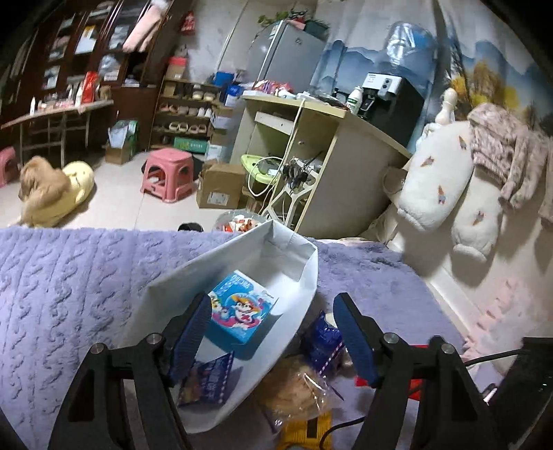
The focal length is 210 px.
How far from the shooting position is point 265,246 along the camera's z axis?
0.413m

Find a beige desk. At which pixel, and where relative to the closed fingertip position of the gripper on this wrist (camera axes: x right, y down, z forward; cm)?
(332,166), offset (17.2, -25.4, 44.9)

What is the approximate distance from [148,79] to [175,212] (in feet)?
4.698

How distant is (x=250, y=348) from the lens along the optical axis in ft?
0.882

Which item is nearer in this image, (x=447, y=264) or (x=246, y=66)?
(x=447, y=264)

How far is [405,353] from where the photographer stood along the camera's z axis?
64 mm

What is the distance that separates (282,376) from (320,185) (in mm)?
522

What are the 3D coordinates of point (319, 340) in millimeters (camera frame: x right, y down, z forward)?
(65, 141, 276)

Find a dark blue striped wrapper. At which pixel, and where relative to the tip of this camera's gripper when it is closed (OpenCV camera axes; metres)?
(325, 339), offset (0.073, 0.104, 0.142)

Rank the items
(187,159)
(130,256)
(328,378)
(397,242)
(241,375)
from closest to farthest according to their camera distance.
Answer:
(241,375) → (328,378) → (130,256) → (397,242) → (187,159)

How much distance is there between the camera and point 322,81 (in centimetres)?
123.9

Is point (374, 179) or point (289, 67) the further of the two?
point (289, 67)

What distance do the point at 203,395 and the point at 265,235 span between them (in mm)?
290

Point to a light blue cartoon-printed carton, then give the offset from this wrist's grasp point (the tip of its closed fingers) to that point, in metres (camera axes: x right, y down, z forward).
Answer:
(242, 315), offset (-0.041, 0.062, 0.137)

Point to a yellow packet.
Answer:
(308,433)

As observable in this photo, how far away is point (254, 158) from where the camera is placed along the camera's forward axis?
1.087m

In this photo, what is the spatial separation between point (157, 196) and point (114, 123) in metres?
1.110

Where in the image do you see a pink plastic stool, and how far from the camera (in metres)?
[168, 175], 1.075 metres

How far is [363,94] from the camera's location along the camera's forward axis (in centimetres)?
76.3

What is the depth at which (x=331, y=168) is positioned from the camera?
0.582 metres

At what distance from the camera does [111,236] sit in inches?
13.56

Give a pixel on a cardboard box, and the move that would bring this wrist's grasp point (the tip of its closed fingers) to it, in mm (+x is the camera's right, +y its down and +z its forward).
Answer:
(219, 185), offset (-308, -355, 1038)

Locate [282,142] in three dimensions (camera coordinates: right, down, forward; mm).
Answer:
(53, -588, 1173)
